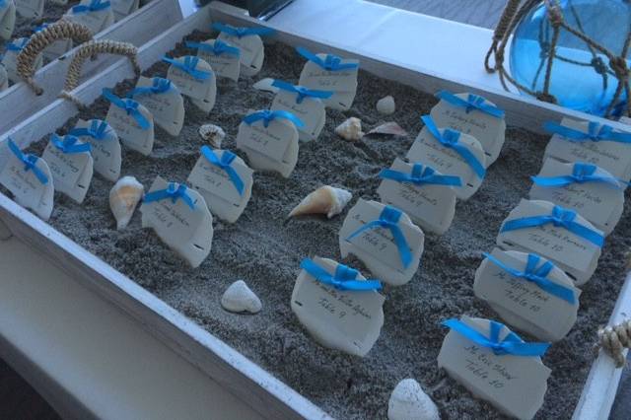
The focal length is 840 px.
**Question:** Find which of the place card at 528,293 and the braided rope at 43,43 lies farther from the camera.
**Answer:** The braided rope.

